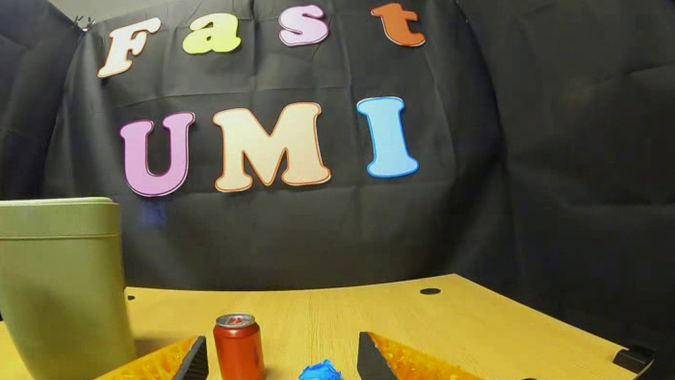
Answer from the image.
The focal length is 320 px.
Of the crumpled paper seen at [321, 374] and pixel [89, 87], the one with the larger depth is pixel [89, 87].
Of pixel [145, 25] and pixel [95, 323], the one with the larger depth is pixel [145, 25].
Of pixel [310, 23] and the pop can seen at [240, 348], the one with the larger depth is pixel [310, 23].
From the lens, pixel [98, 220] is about 27.6 cm away.
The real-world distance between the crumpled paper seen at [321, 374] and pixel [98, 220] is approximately 32.6 cm.
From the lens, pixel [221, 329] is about 30.8 cm away.
